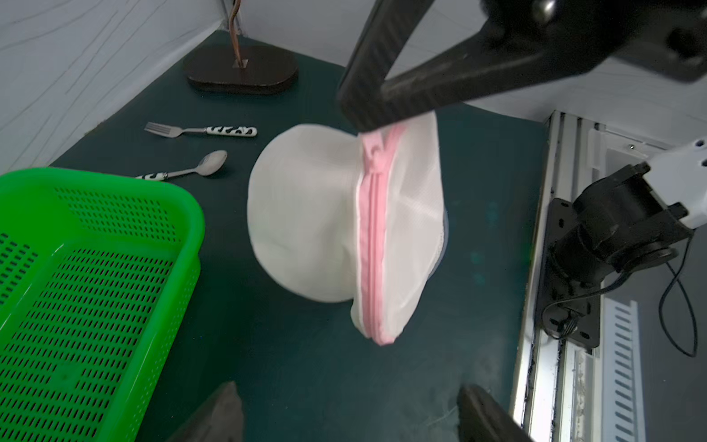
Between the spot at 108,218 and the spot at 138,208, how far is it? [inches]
Just about 2.1 in.
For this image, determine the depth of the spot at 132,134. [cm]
About 50.9 cm from the camera.
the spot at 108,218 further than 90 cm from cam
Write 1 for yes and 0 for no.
0
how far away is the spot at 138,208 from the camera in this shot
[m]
0.350 m or so.
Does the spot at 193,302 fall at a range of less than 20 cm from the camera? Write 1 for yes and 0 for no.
0
